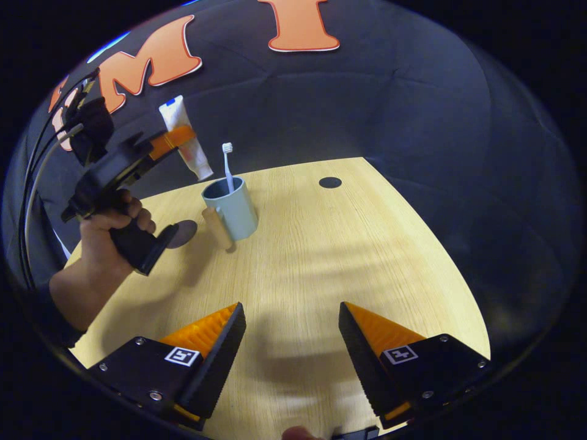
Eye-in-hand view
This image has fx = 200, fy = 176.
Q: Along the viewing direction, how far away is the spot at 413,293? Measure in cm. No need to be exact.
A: The depth is 20 centimetres.
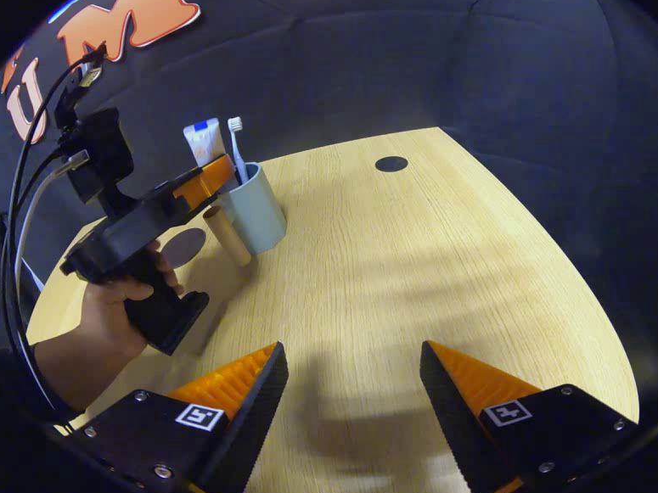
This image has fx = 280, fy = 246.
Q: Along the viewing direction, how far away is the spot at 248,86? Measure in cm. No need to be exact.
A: The depth is 39 centimetres.
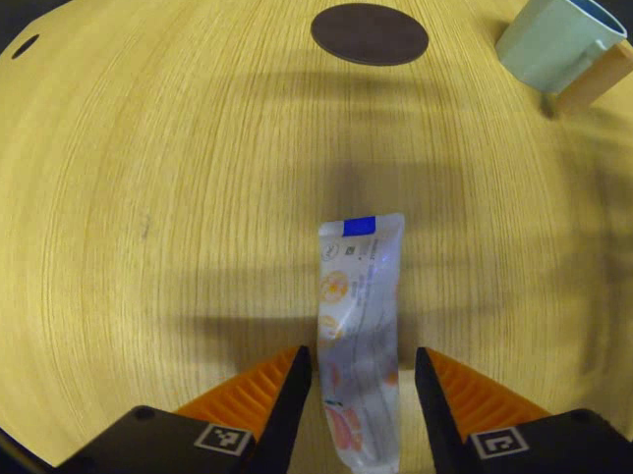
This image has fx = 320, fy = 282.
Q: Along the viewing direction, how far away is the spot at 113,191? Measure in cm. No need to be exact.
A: The depth is 16 centimetres.
